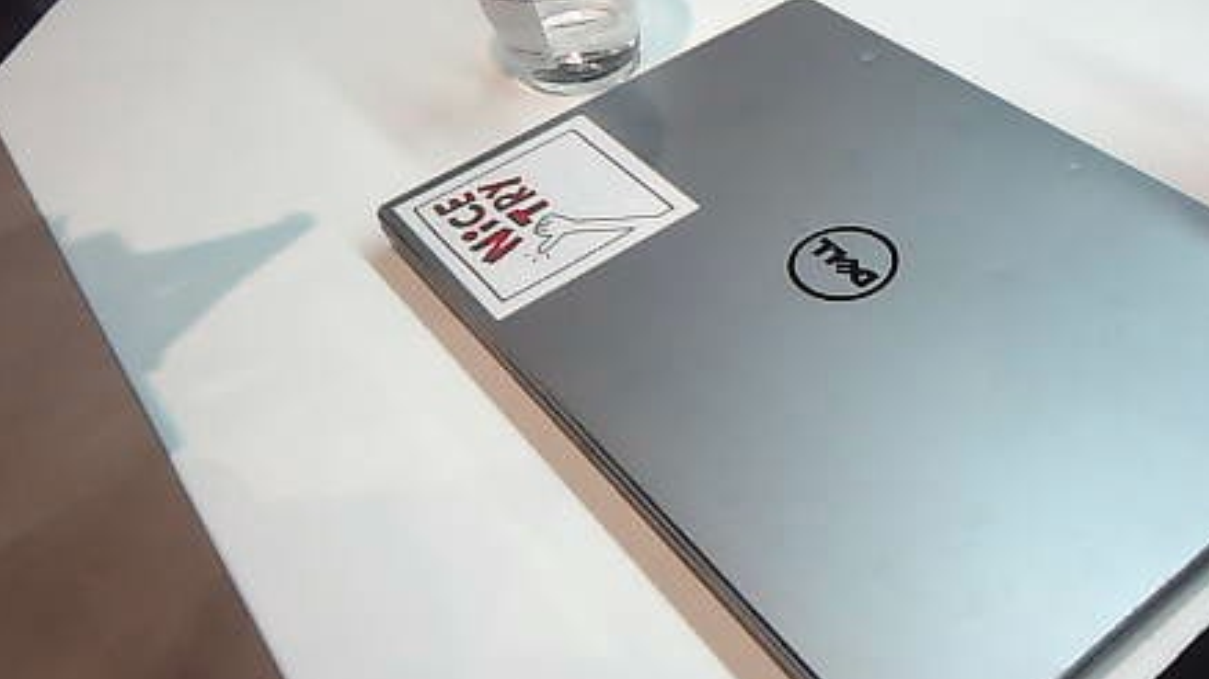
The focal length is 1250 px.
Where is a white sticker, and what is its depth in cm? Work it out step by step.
Location: (539, 213)
Endpoints: (444, 266), (640, 158)
Size in the image = sqrt((640 - 444)^2 + (266 - 158)^2) = 224 px
Physical size ≈ 9.2 cm
Distance from the camera = focal length * physical size / size in the image = 1250 * 9.2 / 224 = 51.3 cm
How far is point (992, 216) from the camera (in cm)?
47.1
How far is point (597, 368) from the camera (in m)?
0.44
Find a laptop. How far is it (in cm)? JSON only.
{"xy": [939, 379], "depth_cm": 41.5}
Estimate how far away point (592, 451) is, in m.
0.41
